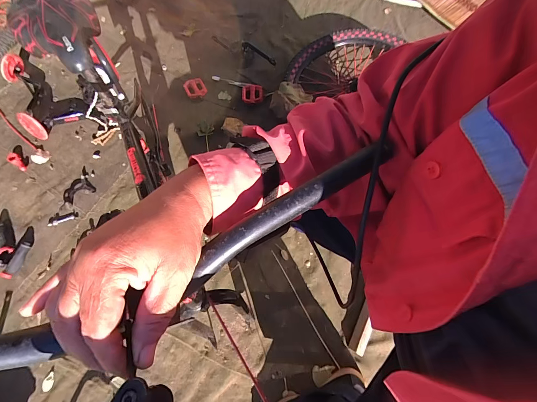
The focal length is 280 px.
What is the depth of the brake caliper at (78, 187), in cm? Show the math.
Opposite edges: (63, 199), (92, 183)
Actual span ≈ 11.1 cm
Span in pixels = √((92 - 63)² + (199 - 183)²) = 33 px
Distance = focal length × actual span / span in pixels = 280 × 11.1 / 33 = 94.2 cm
